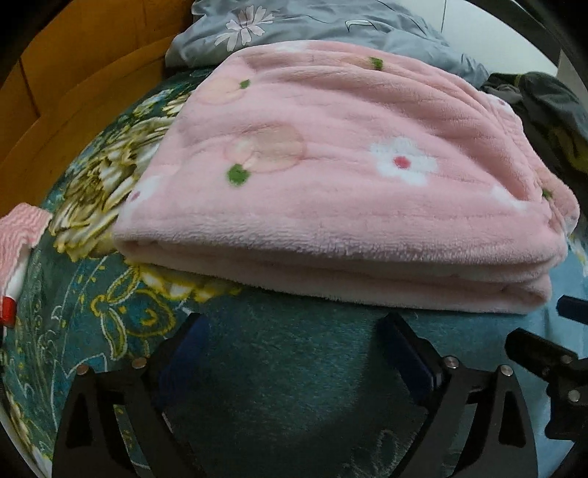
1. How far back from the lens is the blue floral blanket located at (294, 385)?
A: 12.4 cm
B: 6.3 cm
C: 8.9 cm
C
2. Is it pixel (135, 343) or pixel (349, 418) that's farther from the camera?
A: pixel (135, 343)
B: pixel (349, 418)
A
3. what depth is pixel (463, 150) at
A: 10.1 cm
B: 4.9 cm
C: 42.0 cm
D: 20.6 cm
A
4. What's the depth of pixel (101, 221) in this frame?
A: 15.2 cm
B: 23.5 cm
A
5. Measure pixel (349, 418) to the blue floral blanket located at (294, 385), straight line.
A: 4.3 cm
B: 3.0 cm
B
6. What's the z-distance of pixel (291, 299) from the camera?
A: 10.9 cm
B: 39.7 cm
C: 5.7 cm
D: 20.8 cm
A
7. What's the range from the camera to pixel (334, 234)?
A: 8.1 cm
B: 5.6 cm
A
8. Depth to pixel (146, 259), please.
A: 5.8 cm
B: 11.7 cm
B
